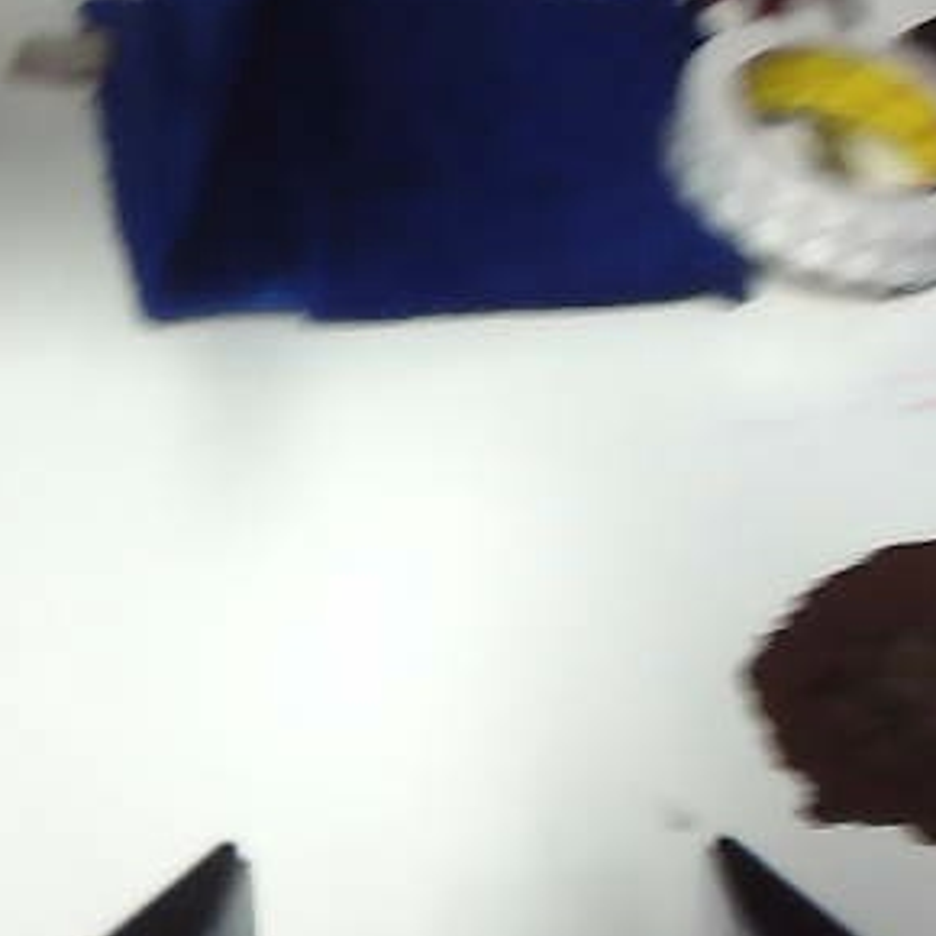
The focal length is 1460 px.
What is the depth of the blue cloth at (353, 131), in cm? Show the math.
Actual size ≈ 20.0 cm
Edge pixels: (107, 142), (661, 119)
Size in the image = √((661 - 107)² + (142 - 119)²) = 554 px
Depth = focal length × actual size / size in the image = 1460 × 20.0 / 554 = 52.7 cm
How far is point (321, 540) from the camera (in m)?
0.424
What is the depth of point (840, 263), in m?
0.476
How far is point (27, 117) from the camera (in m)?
0.553
